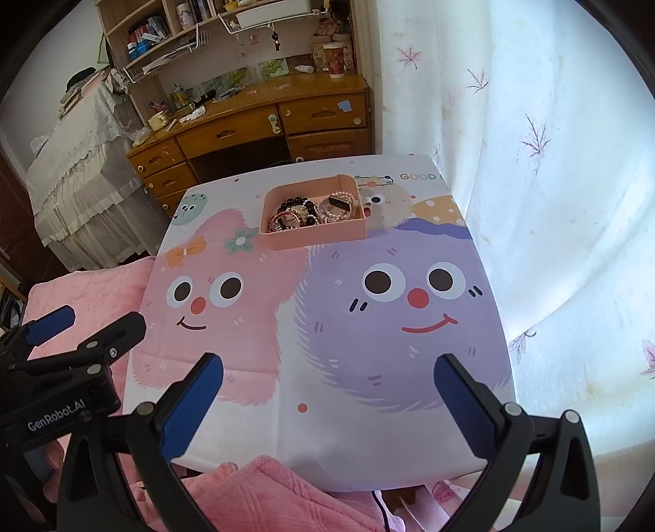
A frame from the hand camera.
Work out how far the point at (468, 460) is from the camera's viewpoint. Measure in centimetres. Answer: Along the camera's viewing axis, the point at (468, 460) is 23.0 cm out.
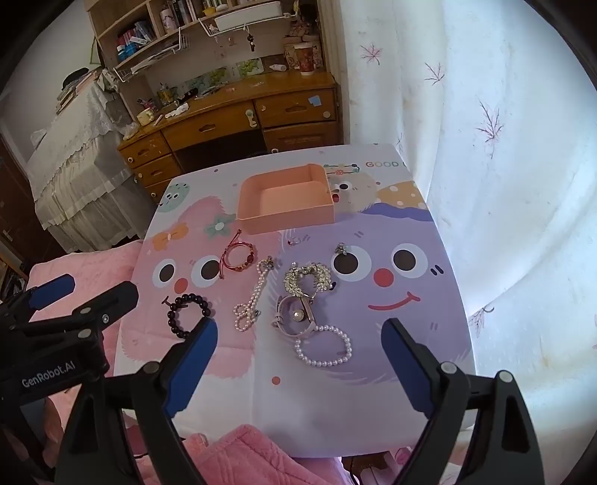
Work out how far the point at (344, 408) is from the camera's viewpoint. Measure in centimetres. Answer: Along the camera's viewing axis, the point at (344, 408) is 25.7 cm out.
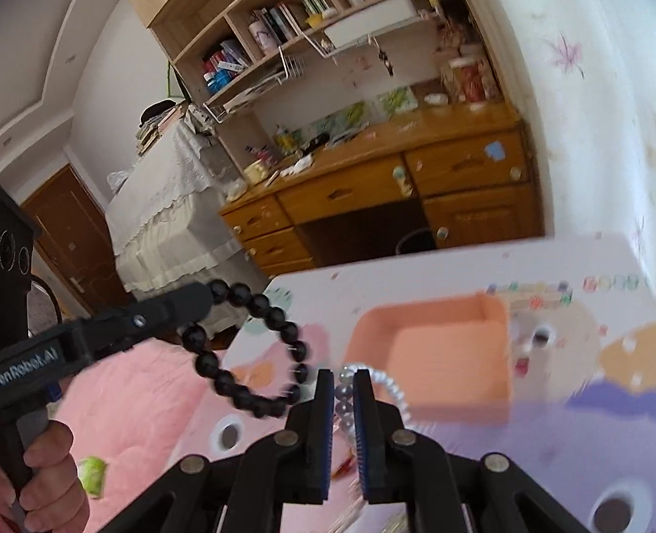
Work out how far the point at (202, 440) is from the camera's viewpoint. Measure in centimetres. Answer: Along the camera's viewing axis, the point at (202, 440) is 38.0 cm out.
